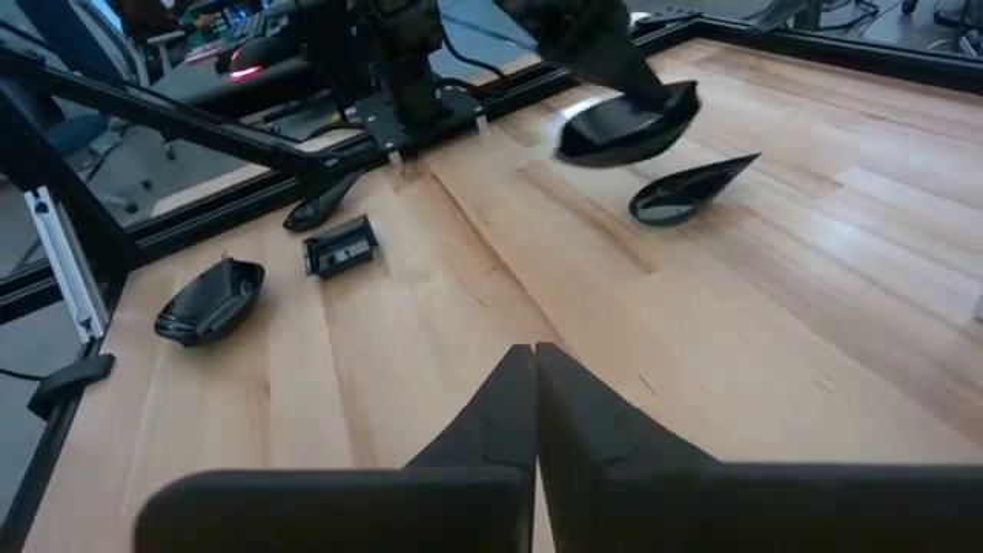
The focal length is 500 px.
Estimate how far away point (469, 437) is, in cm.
6.5
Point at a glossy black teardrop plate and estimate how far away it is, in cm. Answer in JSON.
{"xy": [678, 194], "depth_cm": 36.5}
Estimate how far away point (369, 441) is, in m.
0.281
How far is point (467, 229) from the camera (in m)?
0.422
